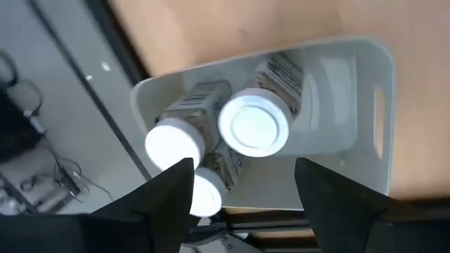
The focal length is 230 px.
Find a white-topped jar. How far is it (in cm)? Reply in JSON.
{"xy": [260, 112], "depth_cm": 14.1}
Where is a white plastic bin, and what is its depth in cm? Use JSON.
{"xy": [347, 66], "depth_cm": 20.6}
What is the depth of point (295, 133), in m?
0.251
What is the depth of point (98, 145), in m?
1.650
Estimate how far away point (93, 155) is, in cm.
172.6
